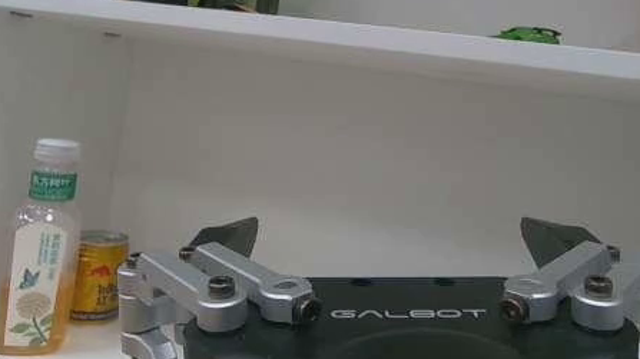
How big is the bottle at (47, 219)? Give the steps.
True size ≈ 20.5 cm
Edge pixels: (26, 355), (61, 138)
Apparent size = √((61 - 26)² + (355 - 138)²) = 220 px
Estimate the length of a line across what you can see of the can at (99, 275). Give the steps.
True size ≈ 9.5 cm
Edge pixels: (94, 320), (106, 231)
Apparent size = √((106 - 94)² + (320 - 231)²) = 90 px
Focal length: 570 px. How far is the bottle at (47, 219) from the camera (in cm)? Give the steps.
Distance from the camera = focal length × true size / apparent size = 570 × 20.5 / 220 = 53.1 cm
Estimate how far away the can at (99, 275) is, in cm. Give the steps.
Distance from the camera = focal length × true size / apparent size = 570 × 9.5 / 90 = 60.2 cm
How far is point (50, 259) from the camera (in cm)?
53.5
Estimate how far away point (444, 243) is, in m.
0.650
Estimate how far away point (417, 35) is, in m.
0.427
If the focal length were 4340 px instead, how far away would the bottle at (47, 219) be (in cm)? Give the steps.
Distance from the camera = focal length × true size / apparent size = 4340 × 20.5 / 220 = 404.4 cm
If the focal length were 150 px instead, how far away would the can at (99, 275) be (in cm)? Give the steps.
Distance from the camera = focal length × true size / apparent size = 150 × 9.5 / 90 = 15.8 cm
